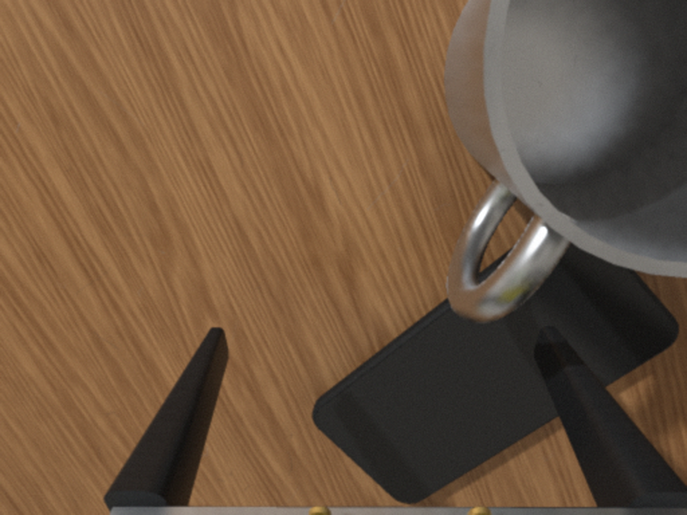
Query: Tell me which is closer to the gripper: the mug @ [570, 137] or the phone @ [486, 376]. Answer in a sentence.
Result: Pretty sure it's the phone.
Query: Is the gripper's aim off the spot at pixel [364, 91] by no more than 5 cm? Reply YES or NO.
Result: NO.
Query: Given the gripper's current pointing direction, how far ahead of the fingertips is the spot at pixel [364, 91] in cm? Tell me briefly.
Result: 6.1 cm in the pointing direction.
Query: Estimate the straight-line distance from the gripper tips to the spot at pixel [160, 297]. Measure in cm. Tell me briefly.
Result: About 11.0 cm from the spot at pixel [160, 297].
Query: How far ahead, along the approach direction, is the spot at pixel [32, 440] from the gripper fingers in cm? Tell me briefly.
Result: The spot at pixel [32, 440]: 3.4 cm.
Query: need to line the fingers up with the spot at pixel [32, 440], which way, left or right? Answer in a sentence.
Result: I'm going with left.
